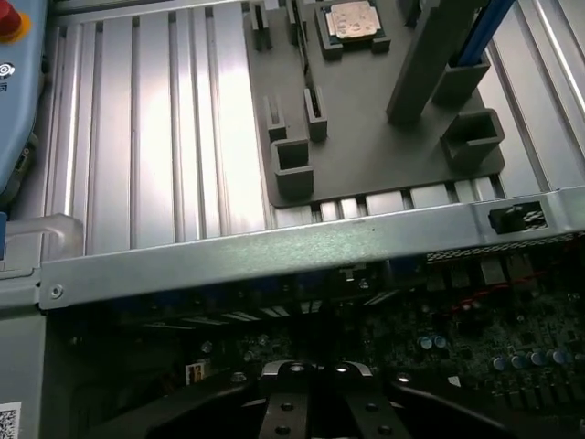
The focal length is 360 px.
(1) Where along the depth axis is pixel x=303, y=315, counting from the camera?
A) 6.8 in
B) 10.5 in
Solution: B
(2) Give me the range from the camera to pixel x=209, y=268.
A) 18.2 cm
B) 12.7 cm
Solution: B
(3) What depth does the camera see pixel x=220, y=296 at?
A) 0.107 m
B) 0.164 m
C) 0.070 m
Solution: B
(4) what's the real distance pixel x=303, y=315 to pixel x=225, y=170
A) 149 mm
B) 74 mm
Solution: A
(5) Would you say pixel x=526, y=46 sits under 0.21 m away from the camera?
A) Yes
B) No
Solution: B
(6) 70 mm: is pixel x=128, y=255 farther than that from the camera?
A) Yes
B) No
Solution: A
